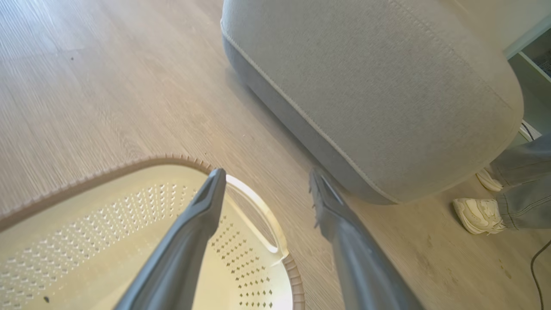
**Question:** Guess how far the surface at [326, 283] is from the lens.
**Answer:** 0.375 metres

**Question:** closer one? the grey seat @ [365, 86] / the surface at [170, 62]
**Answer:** the grey seat @ [365, 86]

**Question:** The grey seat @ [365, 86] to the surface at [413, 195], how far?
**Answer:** 0.220 metres

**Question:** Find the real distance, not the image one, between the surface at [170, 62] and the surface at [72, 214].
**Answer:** 0.428 metres

